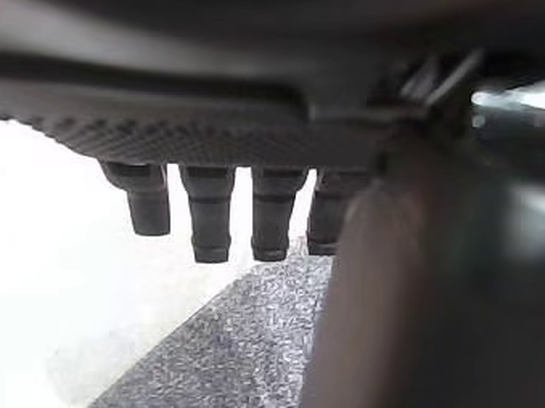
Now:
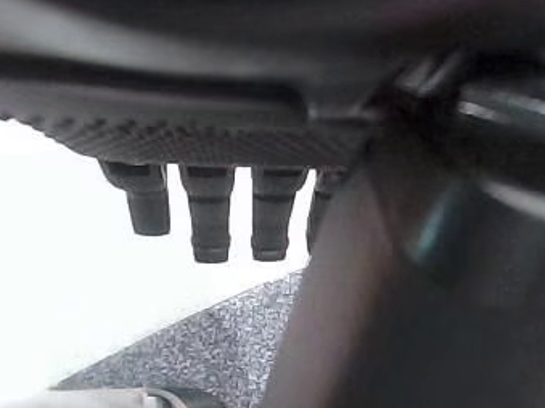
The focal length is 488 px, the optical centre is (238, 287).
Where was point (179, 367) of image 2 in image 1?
[173, 383]
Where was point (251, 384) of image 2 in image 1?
[245, 380]
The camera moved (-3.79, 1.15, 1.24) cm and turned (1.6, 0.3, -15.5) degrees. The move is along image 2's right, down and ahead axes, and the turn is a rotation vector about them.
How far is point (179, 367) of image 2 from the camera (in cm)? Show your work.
In image 1: (173, 383)
Lens distortion: small
Corrected for the turn = (173, 383) rotated by (-1.6, -0.3, 15.5) degrees = (145, 376)
Disparity in x = 145 - 179 = -34 px
Pixels from centre = 145 - 238 = -93 px
Depth = (focal length * move right - pixels from centre * move ahead) / disparity = (488 * (-3.79) - (-93) * 1.24) / (-34) = (-1849.52 - (-115.32)) / (-34) = -1734.2 / (-34) = 51.0 cm
